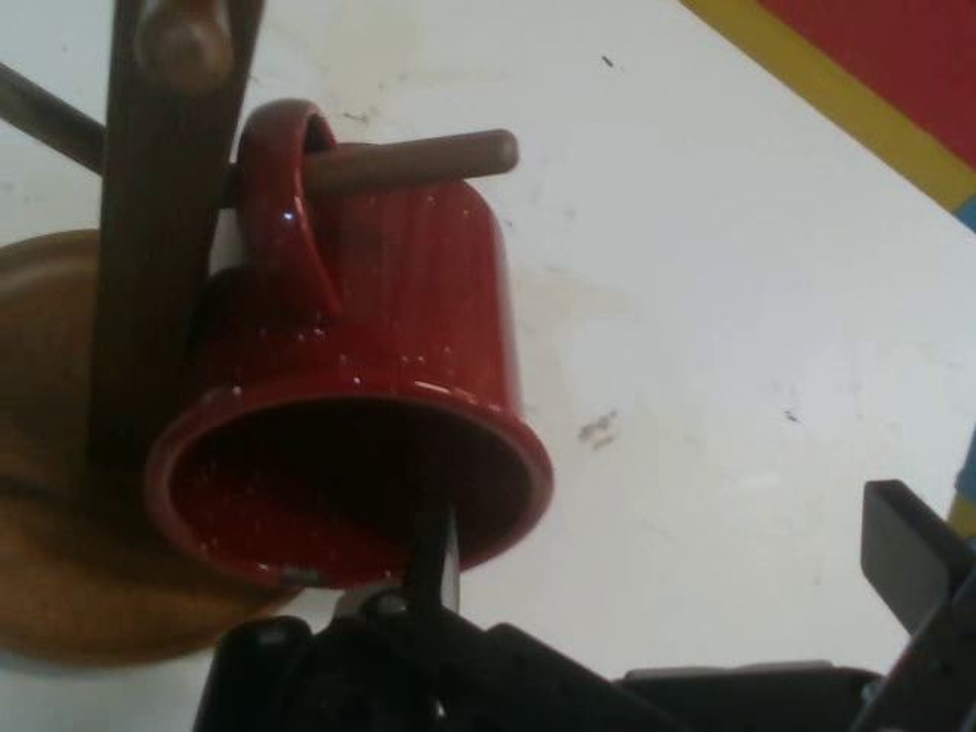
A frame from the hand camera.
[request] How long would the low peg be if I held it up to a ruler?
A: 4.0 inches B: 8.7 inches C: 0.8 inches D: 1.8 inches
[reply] D
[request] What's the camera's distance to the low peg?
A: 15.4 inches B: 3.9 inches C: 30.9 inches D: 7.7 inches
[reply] D
